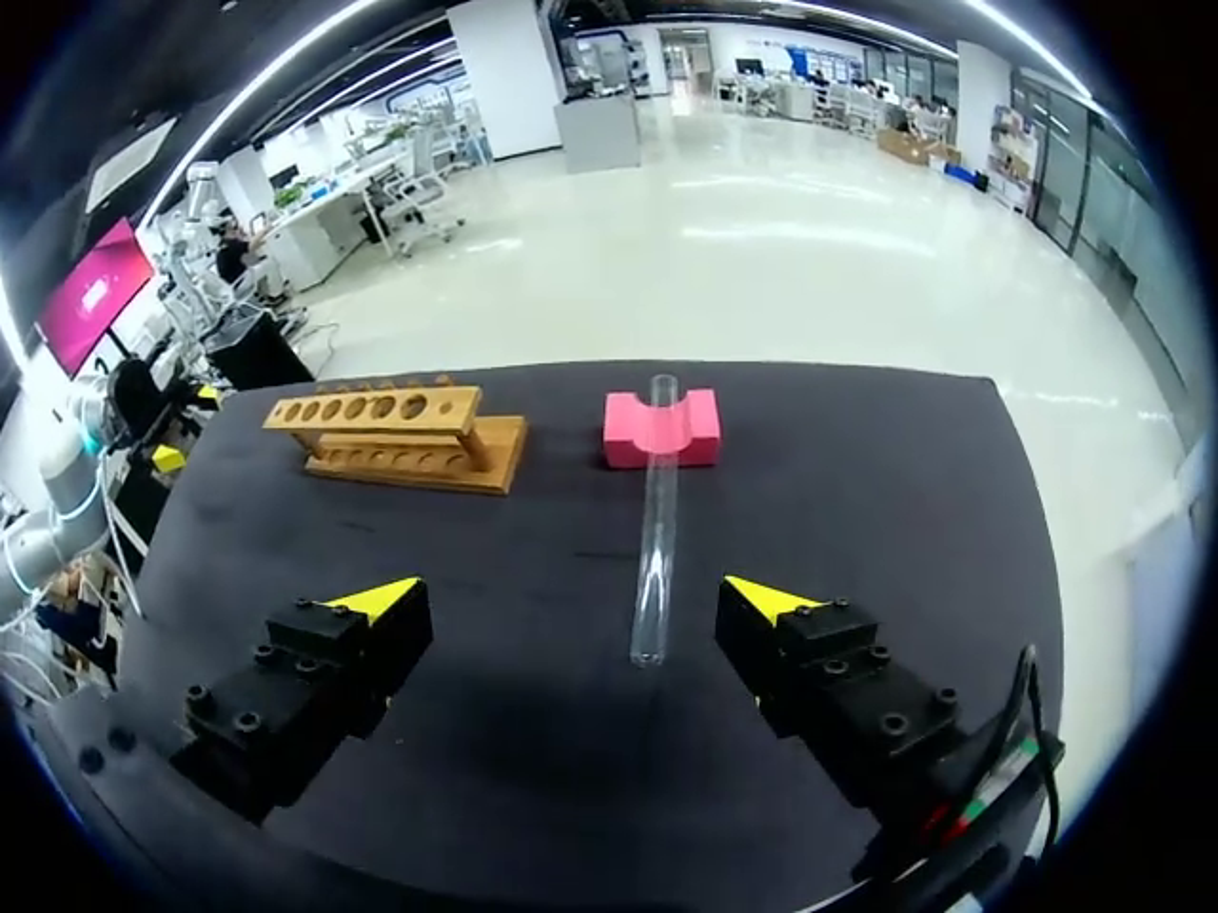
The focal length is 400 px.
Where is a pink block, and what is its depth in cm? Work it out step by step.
Location: (640, 428)
Edge pixels: (603, 431), (719, 428)
Size in pixels = sqrt((719 - 603)**2 + (431 - 428)**2) = 116 px
True size ~ 8.0 cm
Distance = focal length * true size / size in pixels = 400 * 8.0 / 116 = 27.6 cm
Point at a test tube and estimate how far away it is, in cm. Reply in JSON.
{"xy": [649, 636], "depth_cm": 22.2}
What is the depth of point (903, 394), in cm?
28.9
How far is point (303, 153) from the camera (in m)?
3.784
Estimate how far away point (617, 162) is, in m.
3.018
